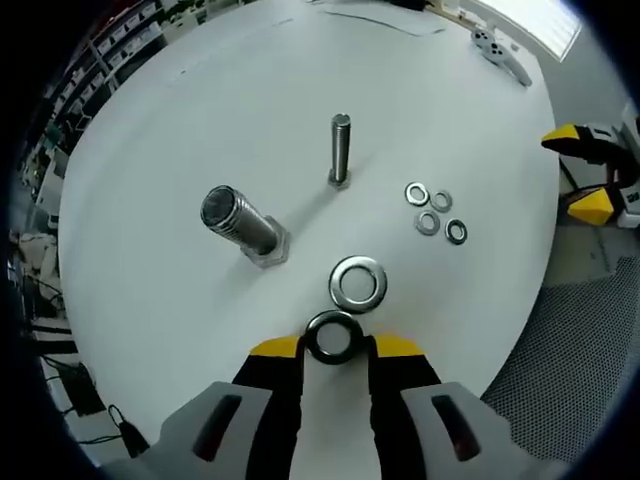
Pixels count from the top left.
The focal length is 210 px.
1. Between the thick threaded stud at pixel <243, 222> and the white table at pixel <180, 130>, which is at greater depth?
I think the white table.
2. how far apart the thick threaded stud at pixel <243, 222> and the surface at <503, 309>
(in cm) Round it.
About 19cm.
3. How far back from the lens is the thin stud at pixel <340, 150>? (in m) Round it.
I'd estimate 0.11m.
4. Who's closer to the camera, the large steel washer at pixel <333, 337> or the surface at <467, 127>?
It's the large steel washer at pixel <333, 337>.
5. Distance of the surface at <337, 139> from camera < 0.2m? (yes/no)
Yes.
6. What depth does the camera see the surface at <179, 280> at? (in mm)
Its depth is about 134mm.
